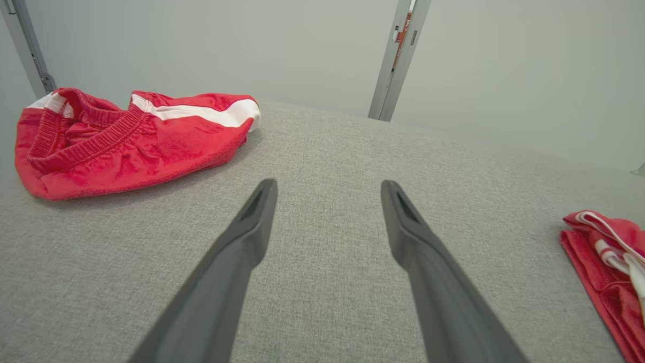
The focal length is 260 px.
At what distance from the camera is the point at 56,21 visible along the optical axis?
64.3 centimetres

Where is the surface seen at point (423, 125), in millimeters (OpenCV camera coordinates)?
(313, -176, 808)

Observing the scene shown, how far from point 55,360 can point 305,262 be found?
158 millimetres

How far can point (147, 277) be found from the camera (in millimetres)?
179

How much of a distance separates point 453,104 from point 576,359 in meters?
0.717

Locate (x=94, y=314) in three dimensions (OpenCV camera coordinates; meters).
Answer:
(-0.142, 0.083, 0.157)

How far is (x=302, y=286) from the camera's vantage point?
191 millimetres

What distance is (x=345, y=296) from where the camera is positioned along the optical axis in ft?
0.624

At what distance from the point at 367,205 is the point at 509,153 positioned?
0.320 m

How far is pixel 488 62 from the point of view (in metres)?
0.693

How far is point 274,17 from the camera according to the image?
645 millimetres

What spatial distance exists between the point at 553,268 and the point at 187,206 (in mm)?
337

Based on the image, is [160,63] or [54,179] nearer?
[54,179]

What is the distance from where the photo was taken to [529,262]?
0.237 meters

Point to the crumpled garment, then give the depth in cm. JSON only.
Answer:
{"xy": [128, 139], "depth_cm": 25.1}

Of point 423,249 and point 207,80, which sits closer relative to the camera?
point 423,249

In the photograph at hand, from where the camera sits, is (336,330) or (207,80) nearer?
(336,330)

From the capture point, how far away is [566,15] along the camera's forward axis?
61.8 centimetres
